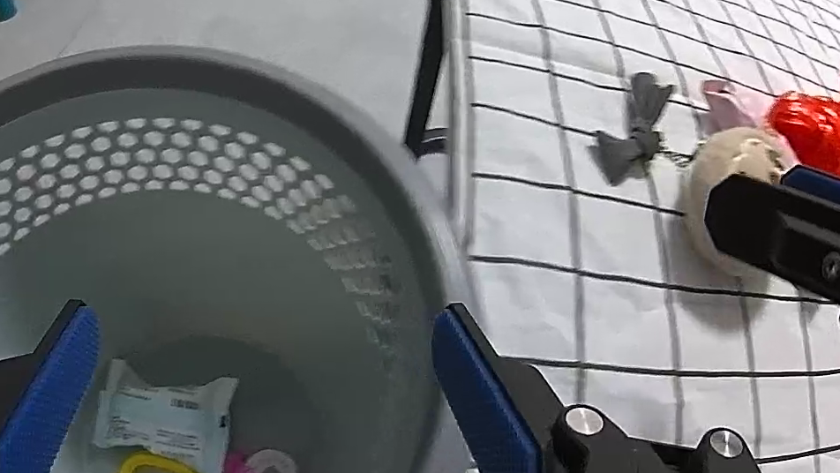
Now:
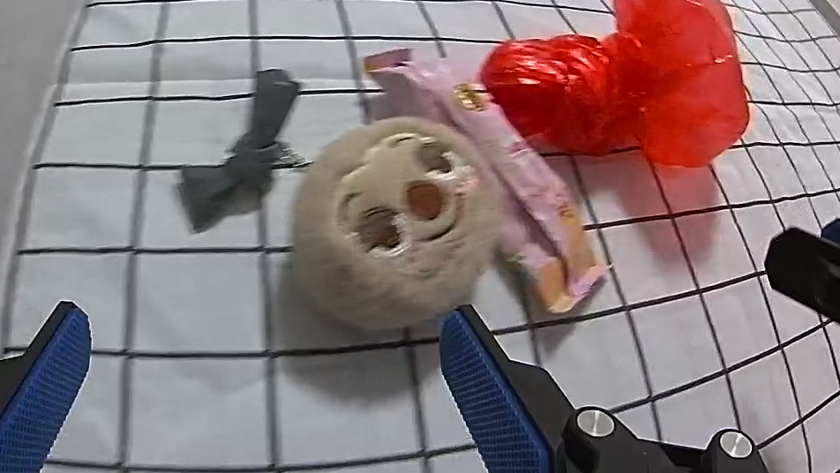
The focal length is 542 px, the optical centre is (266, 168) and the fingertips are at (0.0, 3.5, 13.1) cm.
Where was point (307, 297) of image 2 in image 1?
[695, 248]
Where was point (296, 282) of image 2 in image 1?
[687, 236]
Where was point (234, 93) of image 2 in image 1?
[608, 84]
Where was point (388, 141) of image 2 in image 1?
[750, 141]
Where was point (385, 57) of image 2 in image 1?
[714, 84]
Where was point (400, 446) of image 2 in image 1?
[742, 366]
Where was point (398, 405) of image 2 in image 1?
[738, 336]
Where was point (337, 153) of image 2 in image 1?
[724, 141]
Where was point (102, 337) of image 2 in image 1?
[557, 255]
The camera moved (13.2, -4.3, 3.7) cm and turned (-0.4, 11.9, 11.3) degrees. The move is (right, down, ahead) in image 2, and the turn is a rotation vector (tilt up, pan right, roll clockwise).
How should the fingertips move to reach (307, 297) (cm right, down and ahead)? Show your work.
In image 1: (695, 248)
Lens distortion: too large to triangulate
Estimated depth ≈ 18.2 cm
Right of the camera = (x − centre x) × depth / focal length = (307 − 266) × 18.2 / 542 = 1.4 cm
Down from the camera = (y − centre y) × depth / focal length = (297 − 168) × 18.2 / 542 = 4.3 cm
From the fingertips = (right, down, depth) − fingertips = (1.4, 4.3, 18.2) − (0.0, 3.5, 13.1) = (1.4, 0.8, 5.1) cm
Would closing now pinch that exact spot? no
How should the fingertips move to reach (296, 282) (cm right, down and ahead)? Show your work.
In image 1: (687, 236)
Lens distortion: too large to triangulate
Estimated depth ≈ 18.5 cm
Right of the camera = (x − centre x) × depth / focal length = (296 − 266) × 18.5 / 542 = 1.0 cm
Down from the camera = (y − centre y) × depth / focal length = (282 − 168) × 18.5 / 542 = 3.9 cm
From the fingertips = (right, down, depth) − fingertips = (1.0, 3.9, 18.5) − (0.0, 3.5, 13.1) = (1.0, 0.4, 5.4) cm
Would closing now pinch that exact spot? no
